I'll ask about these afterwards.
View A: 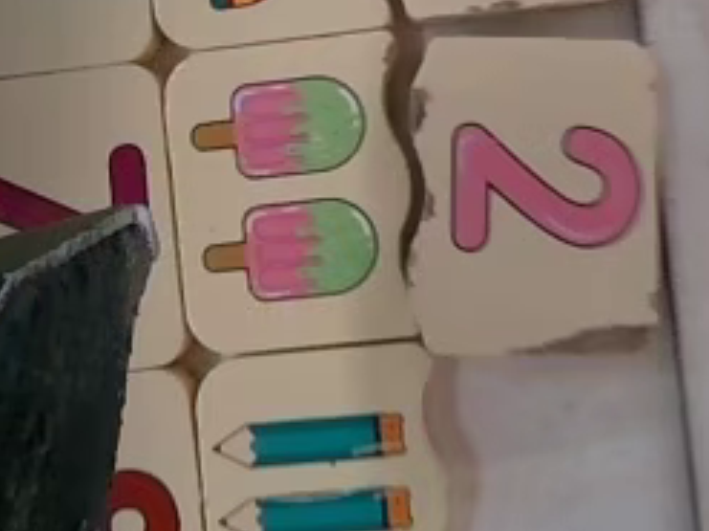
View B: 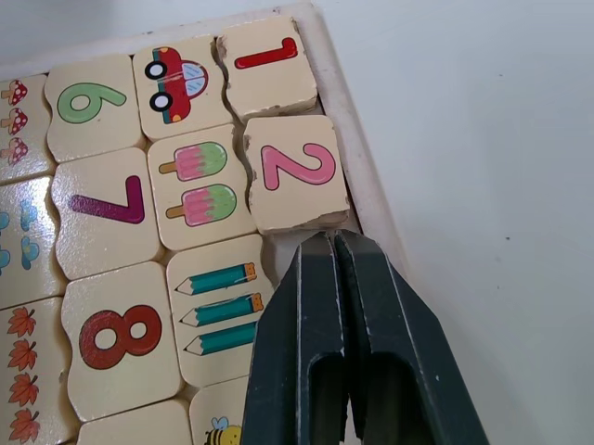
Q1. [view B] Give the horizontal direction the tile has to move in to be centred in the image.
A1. Right.

